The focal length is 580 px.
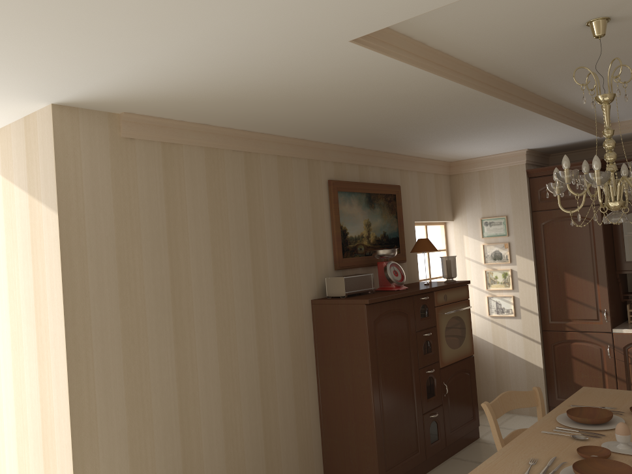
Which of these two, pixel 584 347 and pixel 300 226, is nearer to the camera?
pixel 300 226

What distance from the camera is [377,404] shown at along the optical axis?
385 centimetres

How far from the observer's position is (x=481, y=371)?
5.74 m

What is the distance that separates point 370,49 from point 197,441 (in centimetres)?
234

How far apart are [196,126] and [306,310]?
1.50m

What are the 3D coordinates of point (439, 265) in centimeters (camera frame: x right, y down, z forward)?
(128, 29, 601)

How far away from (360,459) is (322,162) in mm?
2123

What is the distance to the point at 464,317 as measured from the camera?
192 inches

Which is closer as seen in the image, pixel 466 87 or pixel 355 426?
pixel 466 87

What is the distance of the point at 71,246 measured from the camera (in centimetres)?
285

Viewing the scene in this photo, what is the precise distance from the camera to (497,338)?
18.4ft

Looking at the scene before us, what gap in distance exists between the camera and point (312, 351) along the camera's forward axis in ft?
13.5

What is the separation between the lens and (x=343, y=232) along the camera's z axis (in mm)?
4460

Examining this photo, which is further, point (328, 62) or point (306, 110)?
point (306, 110)

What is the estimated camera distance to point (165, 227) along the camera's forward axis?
327 centimetres

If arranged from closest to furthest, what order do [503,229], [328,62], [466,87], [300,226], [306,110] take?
[328,62]
[466,87]
[306,110]
[300,226]
[503,229]

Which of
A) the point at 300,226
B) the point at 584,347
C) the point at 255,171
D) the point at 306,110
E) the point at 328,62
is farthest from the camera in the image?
the point at 584,347

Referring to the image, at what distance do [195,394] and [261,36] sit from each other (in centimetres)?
209

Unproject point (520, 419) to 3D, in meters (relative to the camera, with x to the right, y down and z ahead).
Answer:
(1.90, 1.69, 5.36)

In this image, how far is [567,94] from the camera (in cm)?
379

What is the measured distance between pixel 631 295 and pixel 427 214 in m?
1.96

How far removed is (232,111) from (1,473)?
2.45 m

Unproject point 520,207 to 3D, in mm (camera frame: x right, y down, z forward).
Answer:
(1932, -283, 5437)
